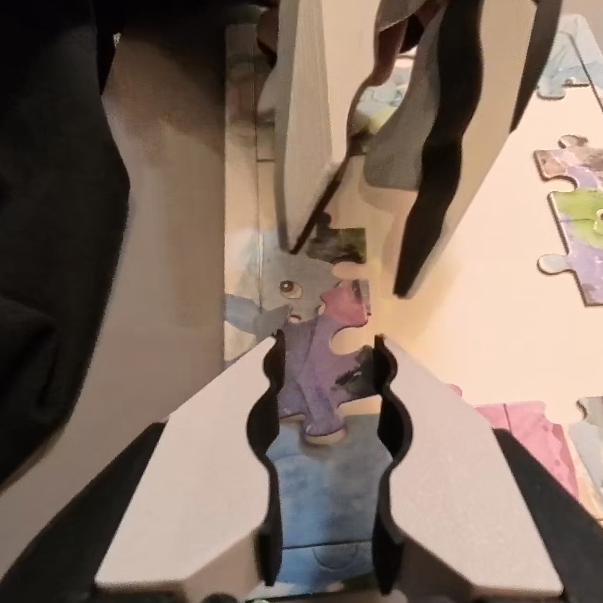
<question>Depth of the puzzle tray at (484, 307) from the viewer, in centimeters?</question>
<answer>18.3 cm</answer>
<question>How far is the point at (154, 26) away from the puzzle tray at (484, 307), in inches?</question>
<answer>9.9 in</answer>
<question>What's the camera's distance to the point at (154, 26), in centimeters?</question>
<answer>29.2 cm</answer>
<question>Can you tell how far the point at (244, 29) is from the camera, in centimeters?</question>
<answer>28.8 cm</answer>
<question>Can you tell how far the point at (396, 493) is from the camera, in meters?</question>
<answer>0.071 m</answer>
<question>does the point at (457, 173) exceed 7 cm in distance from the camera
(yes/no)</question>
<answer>yes</answer>
